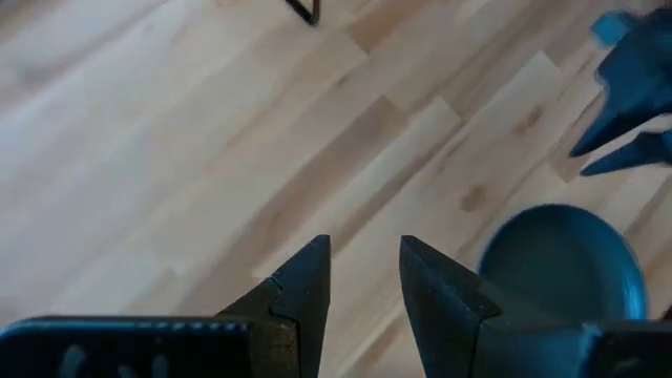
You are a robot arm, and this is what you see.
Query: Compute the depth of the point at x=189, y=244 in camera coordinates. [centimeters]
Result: About 32.4 cm
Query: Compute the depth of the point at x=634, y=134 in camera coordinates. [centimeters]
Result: About 40.9 cm
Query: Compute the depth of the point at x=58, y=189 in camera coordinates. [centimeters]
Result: About 31.3 cm
